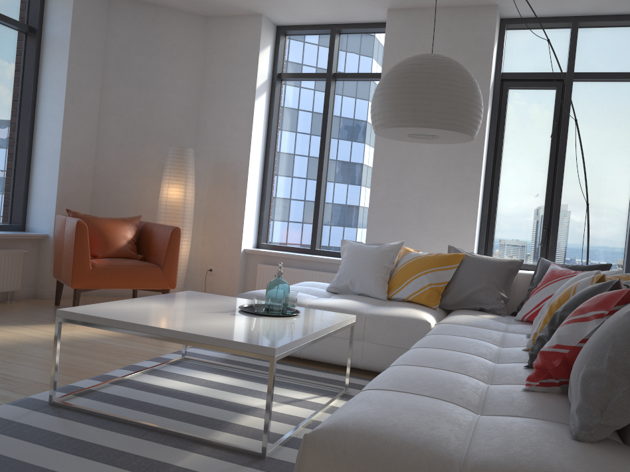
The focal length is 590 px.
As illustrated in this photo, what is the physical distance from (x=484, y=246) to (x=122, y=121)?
3.77 metres

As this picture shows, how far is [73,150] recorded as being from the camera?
5.56m

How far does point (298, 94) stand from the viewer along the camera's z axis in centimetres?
634

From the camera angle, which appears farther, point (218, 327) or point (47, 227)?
point (47, 227)

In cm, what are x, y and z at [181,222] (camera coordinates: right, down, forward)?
(-129, -13, 570)

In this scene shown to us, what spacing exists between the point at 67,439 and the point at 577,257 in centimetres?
457

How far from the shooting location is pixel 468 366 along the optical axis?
2355mm

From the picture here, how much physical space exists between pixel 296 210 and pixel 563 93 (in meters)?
2.84

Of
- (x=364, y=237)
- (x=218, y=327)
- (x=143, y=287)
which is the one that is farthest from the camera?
(x=364, y=237)

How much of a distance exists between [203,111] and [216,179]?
0.75m

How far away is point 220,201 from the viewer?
241 inches

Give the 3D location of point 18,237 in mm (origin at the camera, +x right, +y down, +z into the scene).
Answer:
(-2593, 12, 5162)

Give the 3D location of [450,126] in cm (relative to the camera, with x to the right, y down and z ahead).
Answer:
(67, -55, 293)

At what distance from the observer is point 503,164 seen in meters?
5.59

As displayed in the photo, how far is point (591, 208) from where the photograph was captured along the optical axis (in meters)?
5.32

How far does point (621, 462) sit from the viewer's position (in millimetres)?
1454

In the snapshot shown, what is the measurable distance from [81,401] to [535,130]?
4.53 m

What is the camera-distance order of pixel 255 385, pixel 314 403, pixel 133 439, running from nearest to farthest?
1. pixel 133 439
2. pixel 314 403
3. pixel 255 385

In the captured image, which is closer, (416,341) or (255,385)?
(255,385)

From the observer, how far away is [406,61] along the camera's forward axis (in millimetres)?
3046

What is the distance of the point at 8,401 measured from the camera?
269cm

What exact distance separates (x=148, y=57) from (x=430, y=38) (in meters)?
2.82

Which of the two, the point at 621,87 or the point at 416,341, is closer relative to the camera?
the point at 416,341
